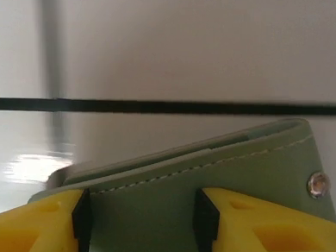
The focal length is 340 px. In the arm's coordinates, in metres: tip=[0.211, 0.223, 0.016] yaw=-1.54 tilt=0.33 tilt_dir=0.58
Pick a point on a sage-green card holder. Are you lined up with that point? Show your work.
Sage-green card holder: at (249, 167)
Going straight down, the gripper lands at: (144, 206)
Gap right in the picture ≈ 0.026 m
Gap up in the picture ≈ 0.012 m
Picture right, in the arm's axes = (cos(yaw), sin(yaw)) = (cos(-1.54), sin(-1.54)) = (0.031, -1.000)
Picture up, in the arm's axes = (-sin(yaw), cos(yaw)) = (1.000, 0.031)
Move = gap right × picture right + gap up × picture up = 0.026 × (0.031, -1.000) + 0.012 × (1.000, 0.031) = (0.013, -0.026) m
Target = tip + move = (0.211, 0.223) + (0.013, -0.026) = (0.224, 0.197) m
Distance to move = √(0.013² + (-0.026)²) = 0.029 m
Lined up (within 0.02 m)? 0.029 ≥ 0.02, so no
